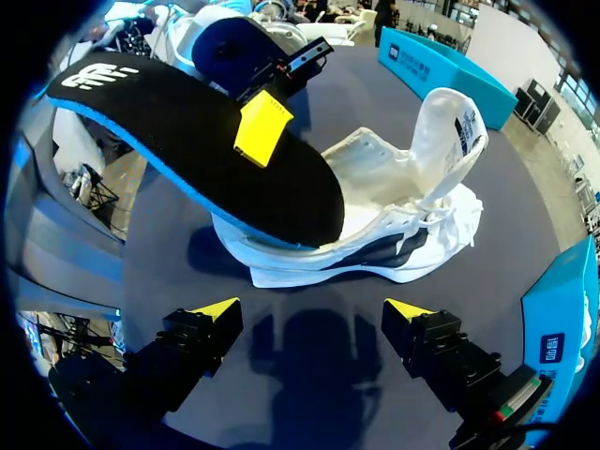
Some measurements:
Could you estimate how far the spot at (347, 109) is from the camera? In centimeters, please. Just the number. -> 31.9
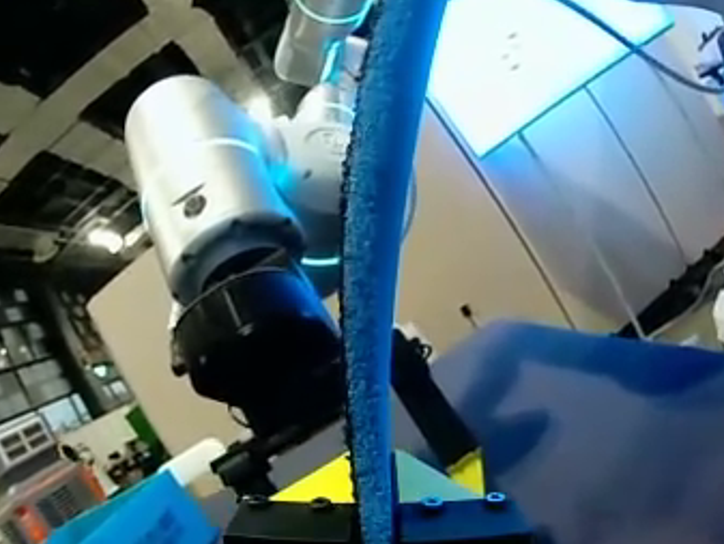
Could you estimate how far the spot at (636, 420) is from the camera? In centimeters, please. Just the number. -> 30.4
